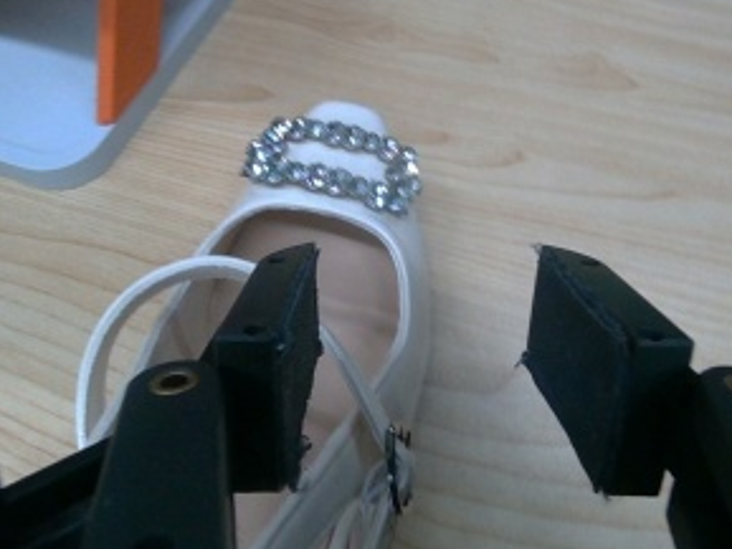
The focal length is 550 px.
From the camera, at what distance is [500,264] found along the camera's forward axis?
0.210 metres

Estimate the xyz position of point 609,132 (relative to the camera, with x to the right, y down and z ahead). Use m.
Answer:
(0.109, -0.064, 0.243)

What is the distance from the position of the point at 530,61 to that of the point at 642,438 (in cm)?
23.0

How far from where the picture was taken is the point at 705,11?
0.286m

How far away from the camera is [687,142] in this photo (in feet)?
0.793

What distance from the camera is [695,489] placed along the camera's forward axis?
69mm

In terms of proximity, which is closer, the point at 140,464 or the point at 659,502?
the point at 140,464

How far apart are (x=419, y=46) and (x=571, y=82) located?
75 mm

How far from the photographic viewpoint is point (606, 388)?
7.8 cm

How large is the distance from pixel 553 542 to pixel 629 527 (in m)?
0.025

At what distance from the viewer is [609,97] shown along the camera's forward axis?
25.4cm

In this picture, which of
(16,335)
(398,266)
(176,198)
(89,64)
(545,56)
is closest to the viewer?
(398,266)

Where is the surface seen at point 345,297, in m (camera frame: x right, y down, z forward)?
(-0.007, 0.008, 0.199)

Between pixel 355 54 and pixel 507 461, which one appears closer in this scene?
pixel 507 461

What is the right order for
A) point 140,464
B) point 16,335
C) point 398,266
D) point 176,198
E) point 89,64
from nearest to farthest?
point 140,464 → point 398,266 → point 16,335 → point 176,198 → point 89,64

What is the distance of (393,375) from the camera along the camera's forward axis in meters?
0.150

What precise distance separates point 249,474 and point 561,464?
0.421ft

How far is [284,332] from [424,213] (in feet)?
0.492

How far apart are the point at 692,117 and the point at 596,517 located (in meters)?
0.186

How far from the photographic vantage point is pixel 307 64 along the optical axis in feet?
0.856

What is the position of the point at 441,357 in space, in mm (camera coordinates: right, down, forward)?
(26, 29, 192)

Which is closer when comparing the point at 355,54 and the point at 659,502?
the point at 659,502

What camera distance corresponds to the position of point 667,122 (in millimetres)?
248
